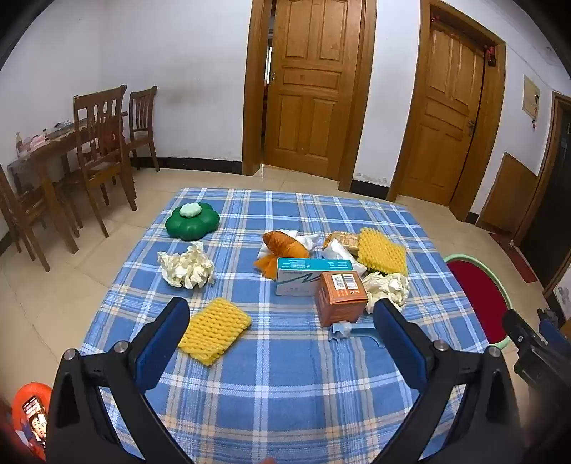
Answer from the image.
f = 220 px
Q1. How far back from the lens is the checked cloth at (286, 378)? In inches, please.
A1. 7.3 in

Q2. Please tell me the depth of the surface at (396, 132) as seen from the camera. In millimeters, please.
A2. 1459 mm

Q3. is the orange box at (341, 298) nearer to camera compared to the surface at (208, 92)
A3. yep

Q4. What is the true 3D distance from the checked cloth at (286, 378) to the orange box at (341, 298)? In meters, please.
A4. 0.100 m

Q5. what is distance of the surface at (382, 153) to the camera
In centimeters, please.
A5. 159.3 cm

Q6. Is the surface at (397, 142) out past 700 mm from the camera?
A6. yep

